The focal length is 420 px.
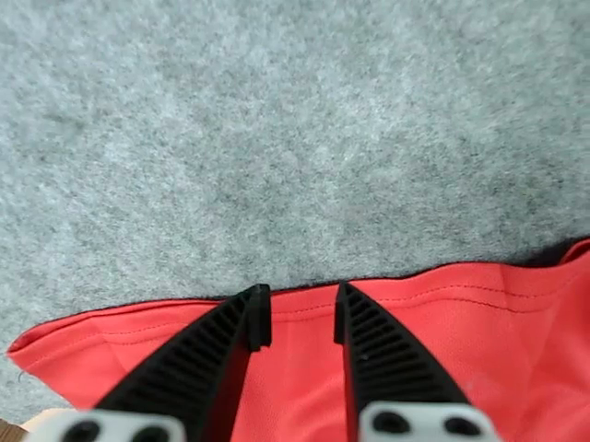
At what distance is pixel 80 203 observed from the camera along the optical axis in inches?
6.66

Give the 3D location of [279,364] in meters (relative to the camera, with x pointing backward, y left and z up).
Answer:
(-0.206, 0.002, -0.072)

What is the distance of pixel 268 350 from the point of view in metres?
0.20

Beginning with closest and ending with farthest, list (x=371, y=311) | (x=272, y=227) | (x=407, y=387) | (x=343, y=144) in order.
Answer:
(x=407, y=387), (x=371, y=311), (x=343, y=144), (x=272, y=227)

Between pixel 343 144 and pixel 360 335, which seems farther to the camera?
pixel 343 144

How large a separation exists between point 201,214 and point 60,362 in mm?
116

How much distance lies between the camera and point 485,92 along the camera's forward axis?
137 millimetres

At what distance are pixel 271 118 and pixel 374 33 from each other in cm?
4.2

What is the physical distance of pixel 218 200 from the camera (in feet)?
0.54

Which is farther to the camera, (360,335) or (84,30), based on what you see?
(84,30)

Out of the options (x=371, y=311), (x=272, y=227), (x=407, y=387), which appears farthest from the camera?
(x=272, y=227)

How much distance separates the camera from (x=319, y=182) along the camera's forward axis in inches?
6.21

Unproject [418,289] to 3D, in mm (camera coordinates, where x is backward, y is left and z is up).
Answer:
(-177, -56, -30)

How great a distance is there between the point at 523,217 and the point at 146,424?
149 millimetres

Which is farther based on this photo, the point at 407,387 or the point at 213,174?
the point at 213,174

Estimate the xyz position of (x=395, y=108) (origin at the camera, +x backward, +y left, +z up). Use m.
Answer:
(-0.141, -0.037, 0.037)

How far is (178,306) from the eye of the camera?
0.19 meters

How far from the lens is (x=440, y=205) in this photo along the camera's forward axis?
16.0 cm

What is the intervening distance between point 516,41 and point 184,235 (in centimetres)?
13.6

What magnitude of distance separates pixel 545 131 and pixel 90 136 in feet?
0.52

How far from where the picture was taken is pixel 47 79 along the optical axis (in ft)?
0.47

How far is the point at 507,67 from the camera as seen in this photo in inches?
5.22
